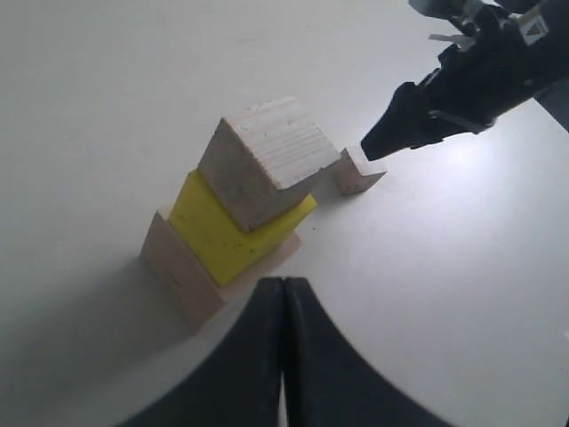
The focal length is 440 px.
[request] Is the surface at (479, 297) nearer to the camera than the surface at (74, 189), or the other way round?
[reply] Going with the surface at (74, 189).
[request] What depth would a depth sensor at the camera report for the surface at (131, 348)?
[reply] Its depth is about 32.1 cm.
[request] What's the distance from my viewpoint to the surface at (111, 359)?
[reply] It's roughly 31.3 cm from the lens.
